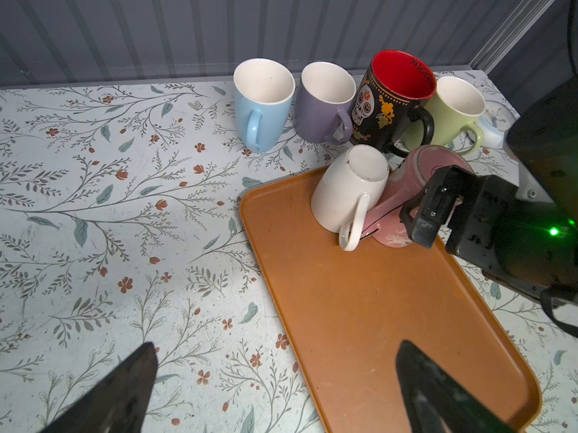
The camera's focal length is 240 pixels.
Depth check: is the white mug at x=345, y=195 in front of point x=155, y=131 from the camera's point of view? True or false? True.
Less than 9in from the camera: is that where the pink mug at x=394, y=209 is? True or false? False.
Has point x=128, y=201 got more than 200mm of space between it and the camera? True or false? True.
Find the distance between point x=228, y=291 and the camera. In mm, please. 300
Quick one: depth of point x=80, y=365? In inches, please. 9.5
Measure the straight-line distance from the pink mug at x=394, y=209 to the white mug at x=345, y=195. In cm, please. 6.2
